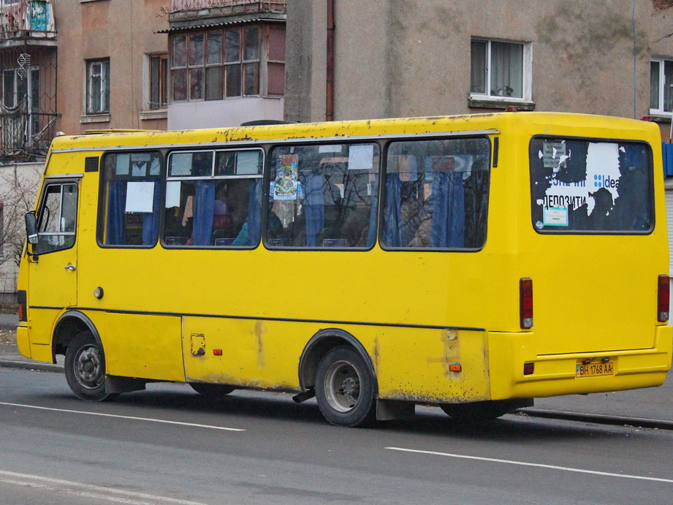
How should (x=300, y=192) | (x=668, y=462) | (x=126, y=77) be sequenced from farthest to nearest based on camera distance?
(x=126, y=77), (x=300, y=192), (x=668, y=462)

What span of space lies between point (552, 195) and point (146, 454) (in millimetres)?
4191

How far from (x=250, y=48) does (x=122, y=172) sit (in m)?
18.0

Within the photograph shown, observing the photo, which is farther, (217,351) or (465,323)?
(217,351)

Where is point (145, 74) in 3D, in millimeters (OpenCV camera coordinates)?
(-5601, -5236, 36099)

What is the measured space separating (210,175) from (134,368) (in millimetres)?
2370

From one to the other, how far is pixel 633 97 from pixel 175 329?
18.7 m

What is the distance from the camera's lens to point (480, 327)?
34.9ft

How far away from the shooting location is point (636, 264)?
11406mm

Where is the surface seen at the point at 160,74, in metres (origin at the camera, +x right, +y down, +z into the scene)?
(-5.16, -5.20, 36.00)

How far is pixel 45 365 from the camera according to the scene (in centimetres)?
1949

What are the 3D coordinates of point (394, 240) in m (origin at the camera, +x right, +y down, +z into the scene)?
(0.54, -0.11, 11.46)

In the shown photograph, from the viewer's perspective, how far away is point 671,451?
419 inches

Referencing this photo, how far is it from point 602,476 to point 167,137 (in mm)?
6496

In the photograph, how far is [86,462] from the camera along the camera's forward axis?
9.48 metres

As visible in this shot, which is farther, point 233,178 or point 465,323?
point 233,178

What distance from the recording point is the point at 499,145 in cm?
1066

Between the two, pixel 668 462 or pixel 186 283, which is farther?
pixel 186 283

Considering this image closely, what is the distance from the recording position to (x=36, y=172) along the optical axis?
36.4 metres

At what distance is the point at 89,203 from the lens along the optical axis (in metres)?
14.2

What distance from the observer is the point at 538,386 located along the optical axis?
1060 centimetres

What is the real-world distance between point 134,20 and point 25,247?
74.2 ft

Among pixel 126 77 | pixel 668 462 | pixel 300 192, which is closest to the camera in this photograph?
pixel 668 462
